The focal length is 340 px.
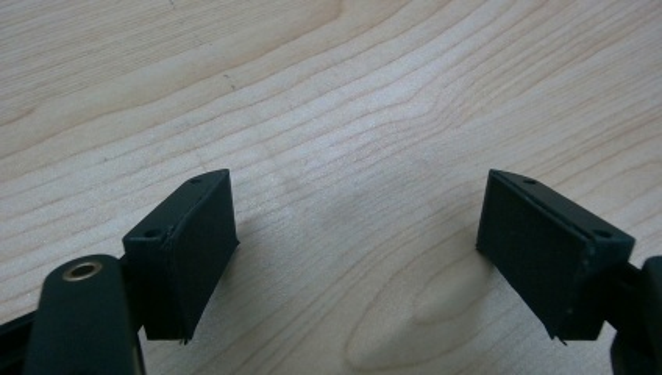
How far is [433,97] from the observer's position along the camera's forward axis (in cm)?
12.5

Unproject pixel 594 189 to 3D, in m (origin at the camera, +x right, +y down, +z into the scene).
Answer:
(0.085, 0.001, 0.108)

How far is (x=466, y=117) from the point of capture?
12.1cm

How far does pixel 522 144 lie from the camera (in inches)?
4.56

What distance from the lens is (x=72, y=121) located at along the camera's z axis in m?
0.120

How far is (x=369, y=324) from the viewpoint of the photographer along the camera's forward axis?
0.296 feet

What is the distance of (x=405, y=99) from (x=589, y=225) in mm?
76

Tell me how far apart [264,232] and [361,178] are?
3.5 centimetres

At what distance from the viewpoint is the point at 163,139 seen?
0.382 feet

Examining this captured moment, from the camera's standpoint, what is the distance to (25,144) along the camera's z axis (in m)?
0.115

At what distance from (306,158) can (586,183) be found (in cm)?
9.2

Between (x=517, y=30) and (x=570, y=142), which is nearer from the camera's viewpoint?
(x=570, y=142)

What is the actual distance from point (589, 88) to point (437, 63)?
2.27 inches

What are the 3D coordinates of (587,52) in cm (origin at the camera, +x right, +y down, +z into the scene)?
(10.5, -5.5, 13.6)

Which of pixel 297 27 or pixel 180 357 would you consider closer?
pixel 180 357

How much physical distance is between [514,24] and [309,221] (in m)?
0.124

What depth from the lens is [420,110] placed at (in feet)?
0.402

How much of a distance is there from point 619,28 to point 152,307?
0.197 metres

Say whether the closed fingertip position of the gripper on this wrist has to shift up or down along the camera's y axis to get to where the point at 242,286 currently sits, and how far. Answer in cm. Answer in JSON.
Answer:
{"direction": "down", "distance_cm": 2.1}

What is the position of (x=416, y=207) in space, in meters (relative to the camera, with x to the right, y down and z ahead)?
(0.027, 0.006, 0.105)

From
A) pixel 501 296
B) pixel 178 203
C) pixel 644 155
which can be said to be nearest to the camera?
pixel 178 203

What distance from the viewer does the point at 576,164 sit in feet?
0.368

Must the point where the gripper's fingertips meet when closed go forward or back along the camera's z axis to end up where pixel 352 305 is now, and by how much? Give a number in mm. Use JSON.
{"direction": "back", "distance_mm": 20}

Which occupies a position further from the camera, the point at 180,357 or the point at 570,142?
the point at 570,142

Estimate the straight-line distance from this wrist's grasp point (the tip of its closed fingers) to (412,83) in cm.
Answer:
5.3

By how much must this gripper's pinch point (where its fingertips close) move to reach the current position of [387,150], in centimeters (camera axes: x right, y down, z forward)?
(0.9, -1.9, 0.2)

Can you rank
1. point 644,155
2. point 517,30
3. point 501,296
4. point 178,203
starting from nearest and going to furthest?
point 178,203 < point 501,296 < point 644,155 < point 517,30
